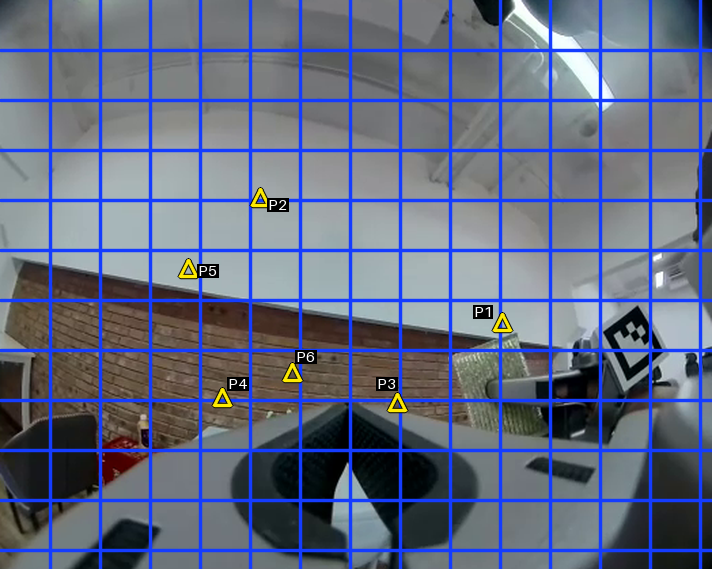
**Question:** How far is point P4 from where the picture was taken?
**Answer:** 32.3 inches

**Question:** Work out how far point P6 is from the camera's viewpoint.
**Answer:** 38.6 inches

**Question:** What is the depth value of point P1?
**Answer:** 55.6 inches

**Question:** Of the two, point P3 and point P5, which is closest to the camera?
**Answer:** point P5

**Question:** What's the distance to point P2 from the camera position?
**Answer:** 44.2 inches

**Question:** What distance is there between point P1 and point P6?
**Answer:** 61.1 inches

